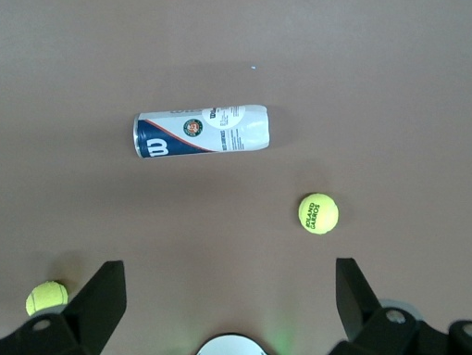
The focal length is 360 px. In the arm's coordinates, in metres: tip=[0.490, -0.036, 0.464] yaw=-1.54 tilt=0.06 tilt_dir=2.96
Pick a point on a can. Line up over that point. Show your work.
Can: at (230, 128)
Going straight down, the gripper lands at: (248, 128)
Error right in the picture ≈ -0.027 m
Error up in the picture ≈ 0.001 m
Picture right, in the arm's axes = (cos(yaw), sin(yaw)) = (cos(-1.54), sin(-1.54)) = (0.031, -1.000)
Picture up, in the arm's axes = (-sin(yaw), cos(yaw)) = (1.000, 0.031)
Move = error right × picture right + error up × picture up = -0.027 × (0.031, -1.000) + 0.001 × (1.000, 0.031) = (0.000, 0.027) m
Target = tip + move = (0.490, -0.036) + (0.000, 0.027) = (0.490, -0.009) m
Length of the move = √(0.000² + 0.027²) = 0.027 m
Lined up already (within 0.02 m)? 0.027 ≥ 0.02, so no
